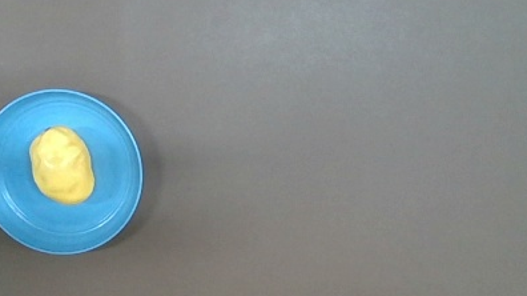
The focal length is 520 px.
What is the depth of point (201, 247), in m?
0.638
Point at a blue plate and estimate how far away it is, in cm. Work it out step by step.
Position in the image: (49, 226)
Endpoints: (59, 90), (59, 254)
Apparent size = 254 − 90 = 164 px
True size ≈ 19.6 cm
Depth = focal length × true size / apparent size = 520 × 19.6 / 164 = 62.1 cm
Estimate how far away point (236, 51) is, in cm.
60.4
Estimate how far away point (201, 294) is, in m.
0.647
